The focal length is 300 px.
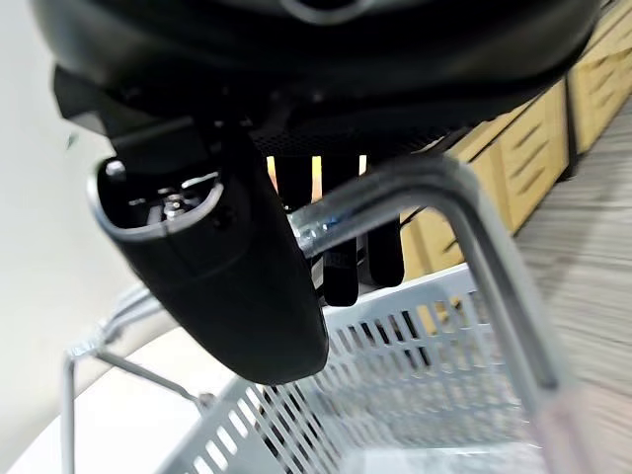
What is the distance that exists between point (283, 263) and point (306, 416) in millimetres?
320

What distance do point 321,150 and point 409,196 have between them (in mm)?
25

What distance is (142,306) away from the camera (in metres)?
0.17

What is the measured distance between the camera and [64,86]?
52 mm

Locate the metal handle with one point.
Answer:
(434, 197)

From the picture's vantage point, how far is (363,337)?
0.985ft

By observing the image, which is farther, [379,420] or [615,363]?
[615,363]

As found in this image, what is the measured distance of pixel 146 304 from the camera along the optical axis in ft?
0.56

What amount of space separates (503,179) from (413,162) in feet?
3.76

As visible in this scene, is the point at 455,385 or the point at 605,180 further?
the point at 605,180

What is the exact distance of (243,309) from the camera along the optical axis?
2.48 inches

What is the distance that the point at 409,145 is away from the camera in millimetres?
72

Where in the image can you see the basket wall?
(396, 366)

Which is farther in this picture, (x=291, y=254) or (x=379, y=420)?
(x=379, y=420)

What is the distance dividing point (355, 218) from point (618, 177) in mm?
1743

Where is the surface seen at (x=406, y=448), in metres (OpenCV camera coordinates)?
(0.099, 0.219, 0.322)

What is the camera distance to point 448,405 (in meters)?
0.29

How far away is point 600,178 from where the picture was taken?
1.28 metres

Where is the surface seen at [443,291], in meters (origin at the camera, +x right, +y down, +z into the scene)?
(0.111, 0.039, 0.256)
